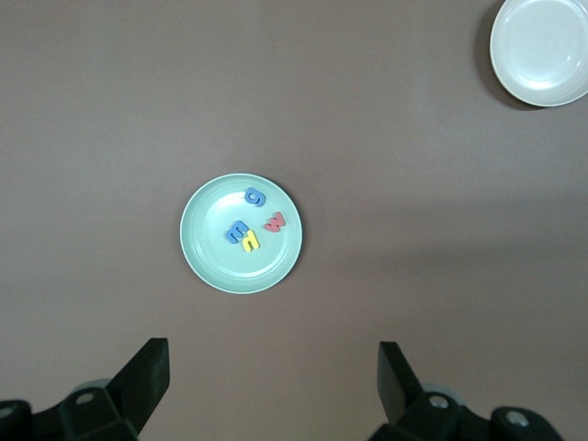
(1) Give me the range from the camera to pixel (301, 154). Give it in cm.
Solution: 59.3 centimeters from the camera.
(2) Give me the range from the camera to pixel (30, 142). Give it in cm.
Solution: 58.3 centimeters from the camera.
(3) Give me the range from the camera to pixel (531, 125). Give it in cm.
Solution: 59.3 centimeters from the camera.
